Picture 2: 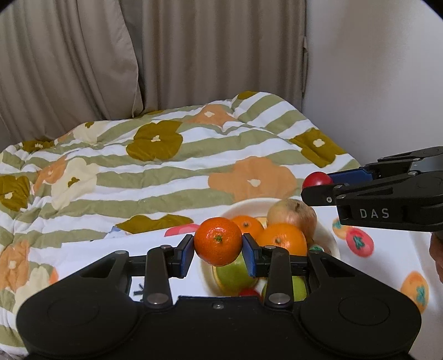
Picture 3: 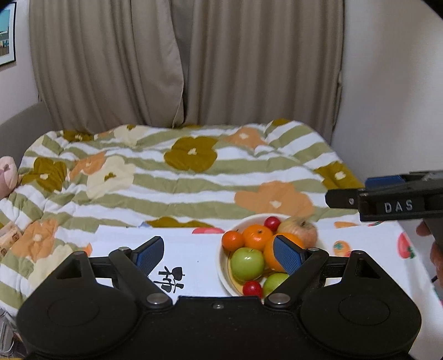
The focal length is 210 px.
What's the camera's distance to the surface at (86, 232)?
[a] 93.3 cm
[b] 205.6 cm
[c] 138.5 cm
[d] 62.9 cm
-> d
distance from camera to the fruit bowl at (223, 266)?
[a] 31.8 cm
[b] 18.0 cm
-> a
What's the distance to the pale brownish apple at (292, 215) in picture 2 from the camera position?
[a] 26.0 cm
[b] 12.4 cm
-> a
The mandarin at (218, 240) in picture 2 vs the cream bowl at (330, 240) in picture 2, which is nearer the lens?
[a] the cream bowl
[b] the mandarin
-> b
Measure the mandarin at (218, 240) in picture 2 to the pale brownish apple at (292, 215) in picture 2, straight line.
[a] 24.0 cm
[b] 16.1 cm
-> b
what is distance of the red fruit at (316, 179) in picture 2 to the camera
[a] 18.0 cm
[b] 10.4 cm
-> a
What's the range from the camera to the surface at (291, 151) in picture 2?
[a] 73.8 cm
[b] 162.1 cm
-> a
